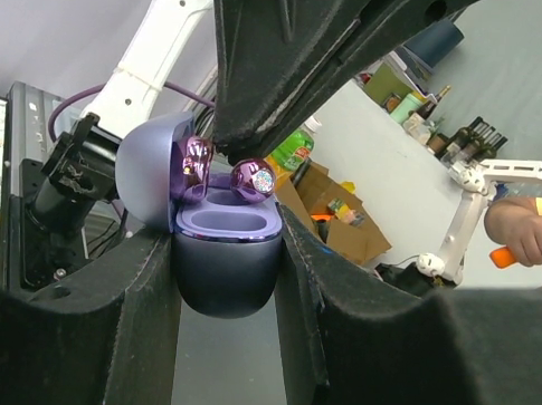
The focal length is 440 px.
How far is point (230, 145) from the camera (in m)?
0.13
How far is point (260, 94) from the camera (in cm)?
12.3
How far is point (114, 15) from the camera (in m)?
0.68
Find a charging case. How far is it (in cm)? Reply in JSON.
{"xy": [225, 237], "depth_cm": 9.8}
